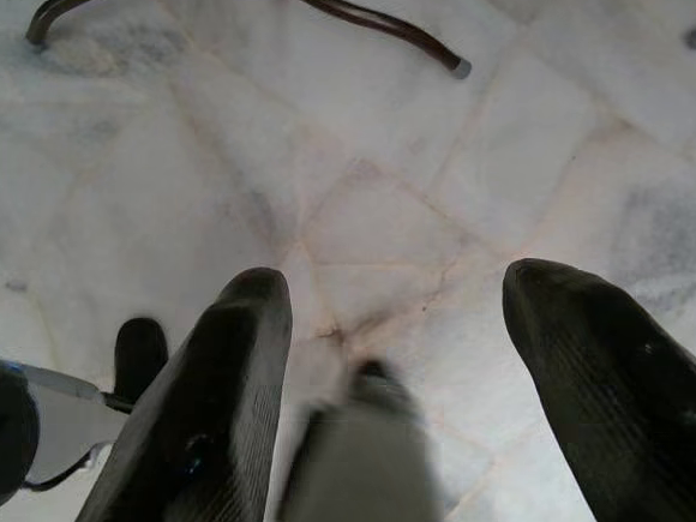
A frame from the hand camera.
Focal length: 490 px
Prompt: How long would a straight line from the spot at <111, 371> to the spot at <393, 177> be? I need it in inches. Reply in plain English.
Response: About 18.6 inches apart.

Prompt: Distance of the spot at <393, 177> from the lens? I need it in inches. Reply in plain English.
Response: That's 26.6 inches.

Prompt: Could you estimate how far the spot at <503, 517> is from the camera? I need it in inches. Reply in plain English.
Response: The camera is 25.1 inches from the spot at <503, 517>.

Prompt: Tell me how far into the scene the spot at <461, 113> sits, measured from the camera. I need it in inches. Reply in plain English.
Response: It's about 26.7 inches away.

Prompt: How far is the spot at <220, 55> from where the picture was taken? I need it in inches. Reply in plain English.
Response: I'd estimate 27.6 inches.

